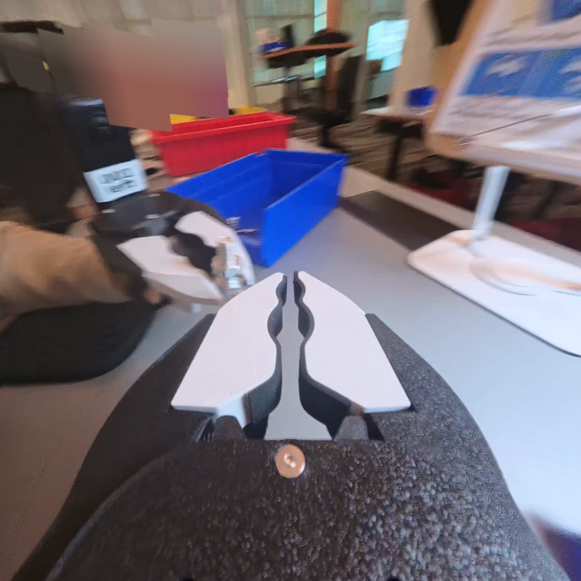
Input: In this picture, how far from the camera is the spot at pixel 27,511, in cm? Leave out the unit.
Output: 18.2
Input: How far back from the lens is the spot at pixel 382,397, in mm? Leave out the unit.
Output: 66
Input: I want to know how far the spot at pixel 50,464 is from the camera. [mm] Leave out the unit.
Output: 205
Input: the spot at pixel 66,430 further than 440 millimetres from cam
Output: No
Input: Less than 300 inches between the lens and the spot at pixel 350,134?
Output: Yes
